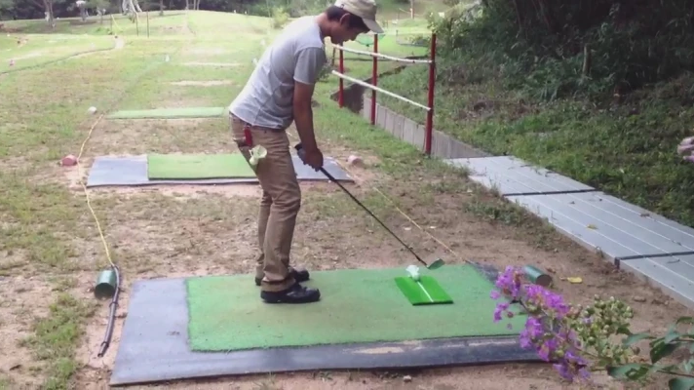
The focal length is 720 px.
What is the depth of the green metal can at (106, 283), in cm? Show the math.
Opposite edges: (105, 268), (105, 298)
True span: about 13.1 cm
Span in pixels = 298 - 268 = 30 px
Distance = focal length * true span / span in pixels = 720 * 13.1 / 30 = 314.4 cm
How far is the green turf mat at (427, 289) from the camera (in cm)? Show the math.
Opposite edges: (394, 278), (452, 303)
True span: about 28.3 cm
Span in pixels = sqrt((452 - 394)^2 + (303 - 278)^2) = 63 px
Distance = focal length * true span / span in pixels = 720 * 28.3 / 63 = 323.4 cm
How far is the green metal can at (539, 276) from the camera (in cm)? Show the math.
Opposite edges: (522, 268), (552, 283)
True span: about 15.5 cm
Span in pixels = sqrt((552 - 522)^2 + (283 - 268)^2) = 34 px
Distance = focal length * true span / span in pixels = 720 * 15.5 / 34 = 328.2 cm
